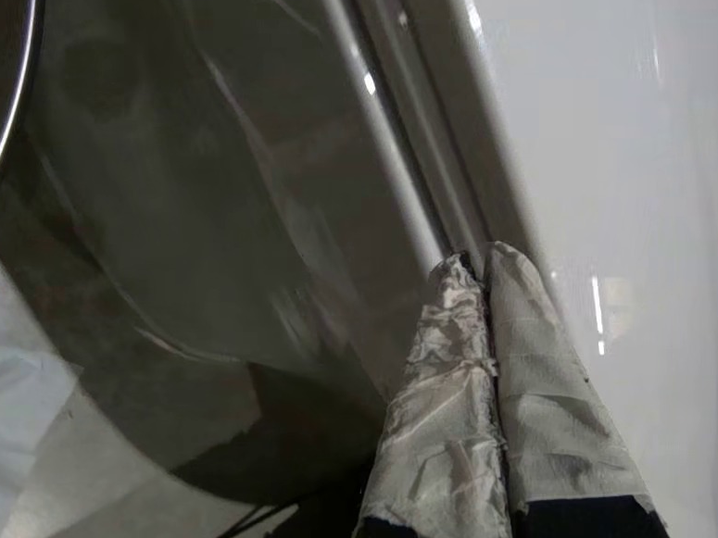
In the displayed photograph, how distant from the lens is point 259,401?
0.640 metres

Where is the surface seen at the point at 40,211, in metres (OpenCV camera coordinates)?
(-0.253, -0.045, 0.513)

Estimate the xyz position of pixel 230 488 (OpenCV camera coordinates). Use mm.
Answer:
(-129, 221, 612)

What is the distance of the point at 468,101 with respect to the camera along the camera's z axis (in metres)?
0.194

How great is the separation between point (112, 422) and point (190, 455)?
8.5 cm

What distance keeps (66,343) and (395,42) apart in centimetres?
42.7

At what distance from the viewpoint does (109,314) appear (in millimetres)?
541

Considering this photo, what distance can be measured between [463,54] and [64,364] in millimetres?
445

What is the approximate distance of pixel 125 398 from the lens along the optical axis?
544 millimetres

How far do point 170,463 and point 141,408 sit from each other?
61 millimetres

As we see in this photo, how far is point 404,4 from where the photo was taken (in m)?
0.188

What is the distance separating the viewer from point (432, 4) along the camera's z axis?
0.606 ft

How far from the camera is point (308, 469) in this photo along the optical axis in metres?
0.666

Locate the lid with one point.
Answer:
(634,144)

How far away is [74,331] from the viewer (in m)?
0.520
